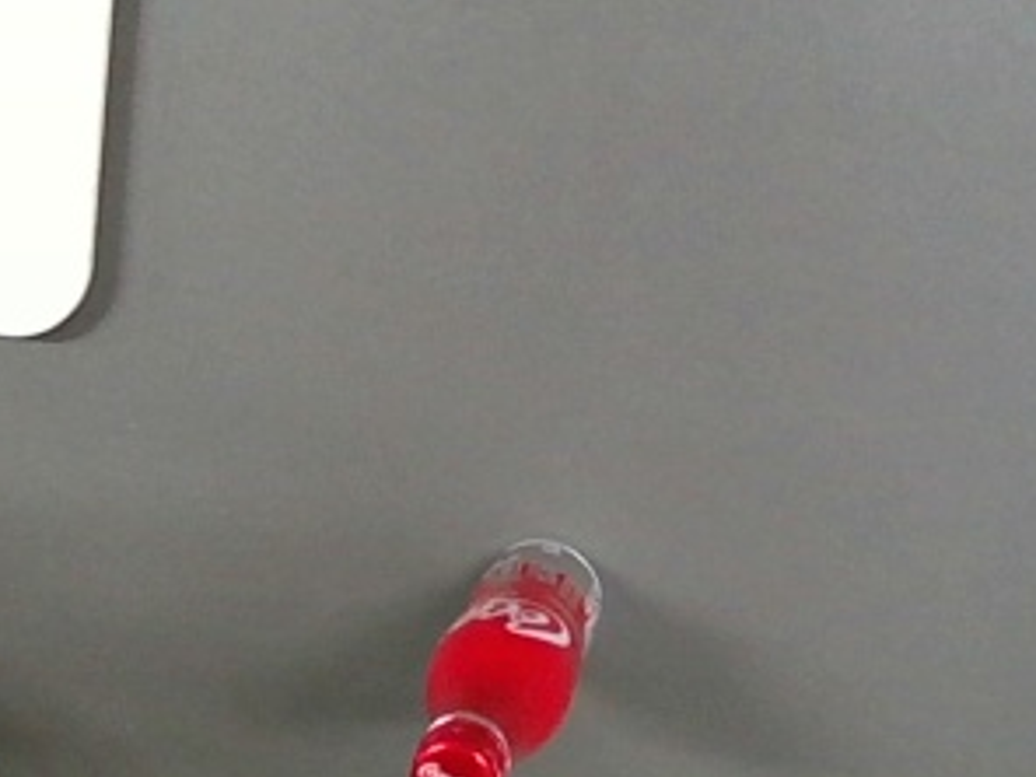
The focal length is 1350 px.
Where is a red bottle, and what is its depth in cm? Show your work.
Pixel: (509, 659)
Opposite edges: (432, 660), (572, 702)
Apparent span = sqrt((572 - 432)^2 + (702 - 660)^2) = 146 px
Actual span ≈ 5.2 cm
Depth = focal length * actual span / apparent span = 1350 * 5.2 / 146 = 48.1 cm
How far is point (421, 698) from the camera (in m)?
0.61
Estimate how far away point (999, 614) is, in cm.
58.1
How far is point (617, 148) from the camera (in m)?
0.56
